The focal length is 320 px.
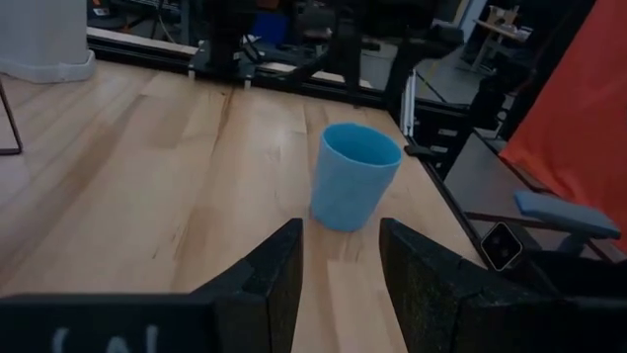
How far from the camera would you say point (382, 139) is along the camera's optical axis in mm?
364

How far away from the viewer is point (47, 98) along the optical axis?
456mm

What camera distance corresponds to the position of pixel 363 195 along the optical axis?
329 mm

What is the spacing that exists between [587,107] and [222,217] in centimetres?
294.3

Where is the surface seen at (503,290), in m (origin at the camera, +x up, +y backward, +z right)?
(-0.022, -0.060, 0.036)

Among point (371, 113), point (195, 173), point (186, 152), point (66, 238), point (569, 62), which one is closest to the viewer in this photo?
point (66, 238)

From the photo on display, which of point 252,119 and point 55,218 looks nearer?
point 55,218

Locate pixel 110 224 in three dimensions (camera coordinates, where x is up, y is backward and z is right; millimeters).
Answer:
(-46, -300, -192)

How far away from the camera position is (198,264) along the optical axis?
0.29m

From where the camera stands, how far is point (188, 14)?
301.4cm

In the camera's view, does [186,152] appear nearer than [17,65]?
Yes

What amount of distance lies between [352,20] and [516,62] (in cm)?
52.2

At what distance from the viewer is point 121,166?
370 mm

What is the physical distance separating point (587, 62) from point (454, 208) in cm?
275.2

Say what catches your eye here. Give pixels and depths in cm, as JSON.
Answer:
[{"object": "blue mug", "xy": [354, 176], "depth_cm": 31.1}]

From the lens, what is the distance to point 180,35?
3168 millimetres

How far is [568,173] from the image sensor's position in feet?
7.93

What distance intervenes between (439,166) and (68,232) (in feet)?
2.47
